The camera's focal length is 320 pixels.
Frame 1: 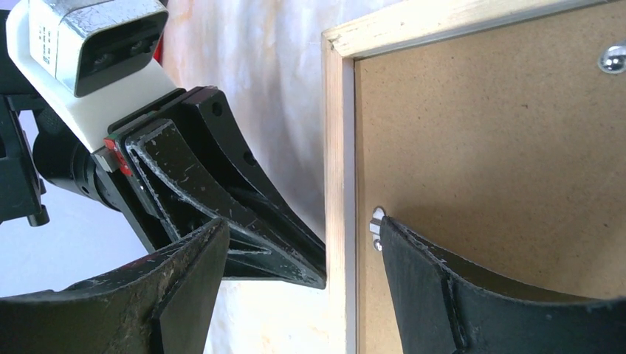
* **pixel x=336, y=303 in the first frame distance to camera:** 0.17 m
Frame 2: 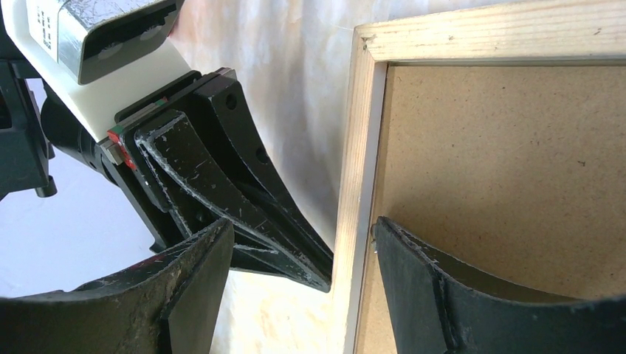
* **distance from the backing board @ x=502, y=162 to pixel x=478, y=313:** 0.06 m
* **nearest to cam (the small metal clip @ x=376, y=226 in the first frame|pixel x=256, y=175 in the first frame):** the small metal clip @ x=376, y=226 in the first frame
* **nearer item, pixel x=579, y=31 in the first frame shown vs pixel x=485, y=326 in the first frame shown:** pixel x=485, y=326 in the first frame shown
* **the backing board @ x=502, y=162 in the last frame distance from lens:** 0.10 m
